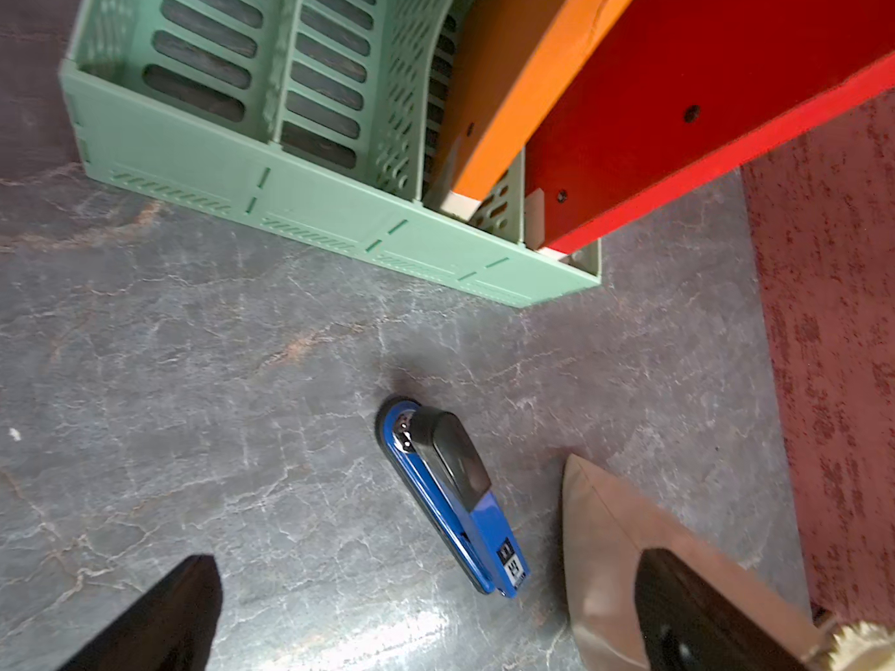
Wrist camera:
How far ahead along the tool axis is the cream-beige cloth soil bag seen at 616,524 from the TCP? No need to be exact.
Approx. 176mm.

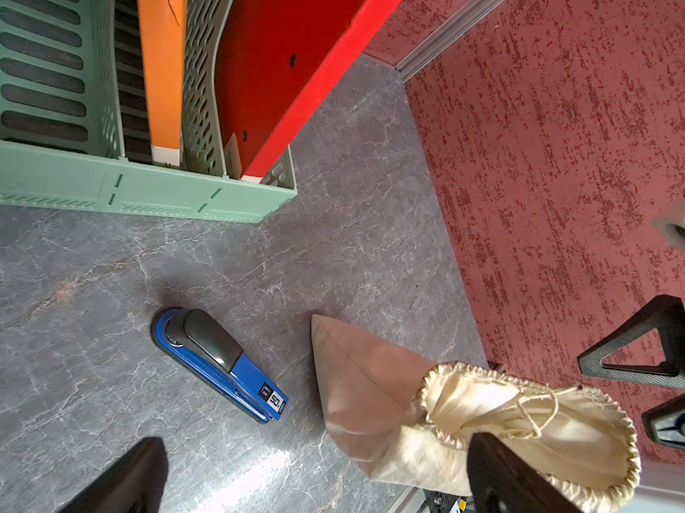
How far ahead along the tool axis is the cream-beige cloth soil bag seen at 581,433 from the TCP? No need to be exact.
Approx. 84mm.

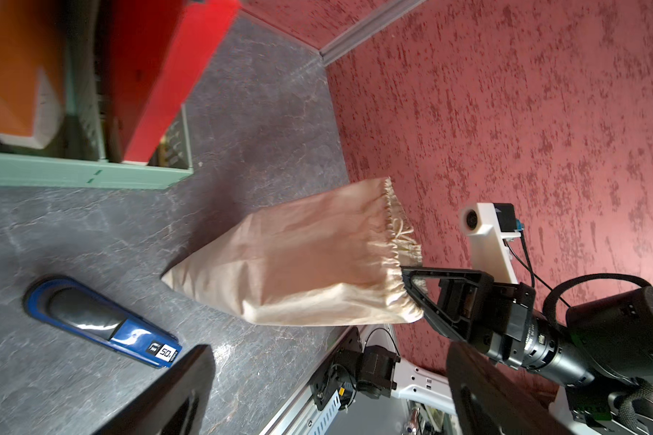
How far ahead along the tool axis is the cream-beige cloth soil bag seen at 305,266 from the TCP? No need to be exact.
Approx. 160mm.

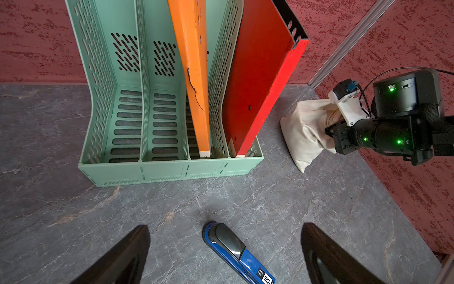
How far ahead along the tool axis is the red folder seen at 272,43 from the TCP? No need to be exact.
Approx. 141mm.

